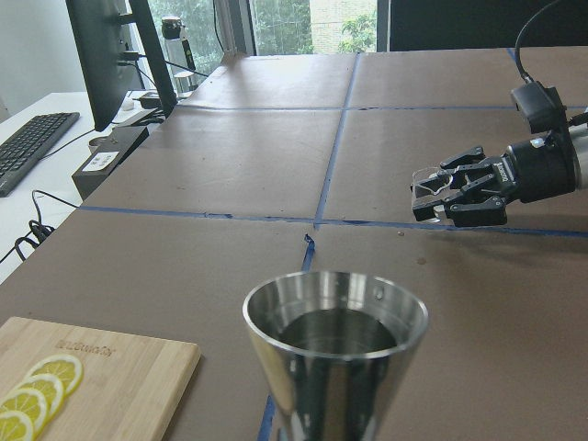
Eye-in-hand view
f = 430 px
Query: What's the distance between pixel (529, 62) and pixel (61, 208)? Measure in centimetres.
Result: I get 114.0cm.
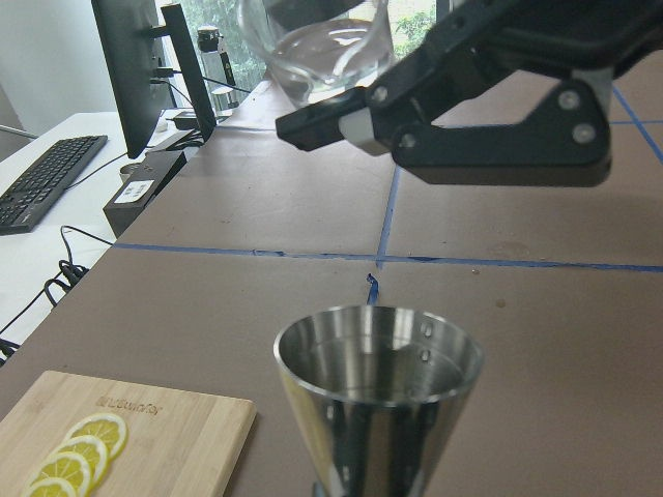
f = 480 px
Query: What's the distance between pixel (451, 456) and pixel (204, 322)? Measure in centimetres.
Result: I get 30.7cm.
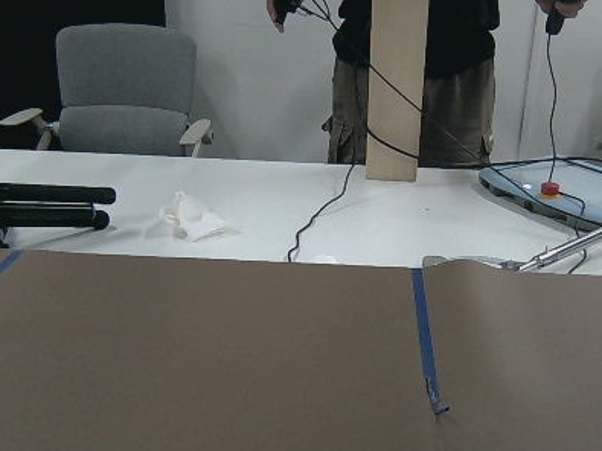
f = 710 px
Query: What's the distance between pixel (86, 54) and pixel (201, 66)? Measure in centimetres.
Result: I get 41.1cm.
